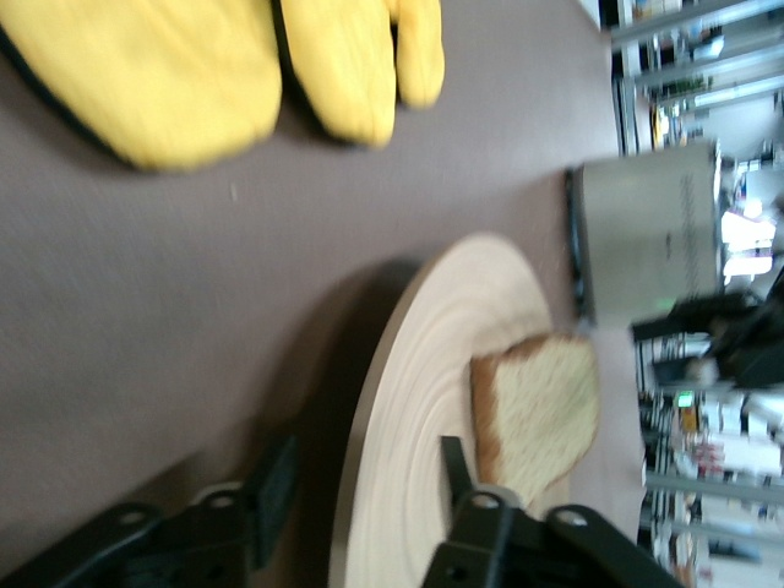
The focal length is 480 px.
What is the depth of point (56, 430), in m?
0.12
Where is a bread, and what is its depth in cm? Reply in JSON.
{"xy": [534, 391], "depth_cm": 30.8}
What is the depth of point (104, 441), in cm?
13.3
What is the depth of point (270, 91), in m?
0.17
